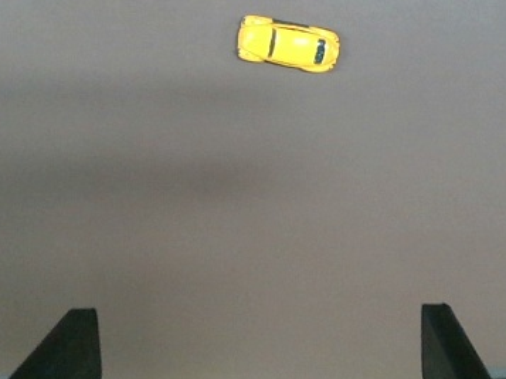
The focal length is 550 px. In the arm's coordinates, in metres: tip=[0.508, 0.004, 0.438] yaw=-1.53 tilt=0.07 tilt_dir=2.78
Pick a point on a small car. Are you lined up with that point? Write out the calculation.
Small car: at (288, 44)
Spot straight below the gripper: (295, 95)
Offset right in the picture ≈ -0.006 m
Offset up in the picture ≈ 0.056 m
Picture right, in the arm's axes = (cos(yaw), sin(yaw)) = (cos(-1.53), sin(-1.53)) = (0.041, -0.999)
Picture up, in the arm's axes = (-sin(yaw), cos(yaw)) = (0.999, 0.041)
Move = offset right · picture right + offset up · picture up = -0.006 · (0.041, -0.999) + 0.056 · (0.999, 0.041) = (0.056, 0.008) m
New position = tip + move = (0.508, 0.004) + (0.056, 0.008) = (0.564, 0.012) m
Length of the move = √(0.056² + 0.008²) = 0.057 m
Lined up (within 0.02 m)? 0.057 ≥ 0.02, so no
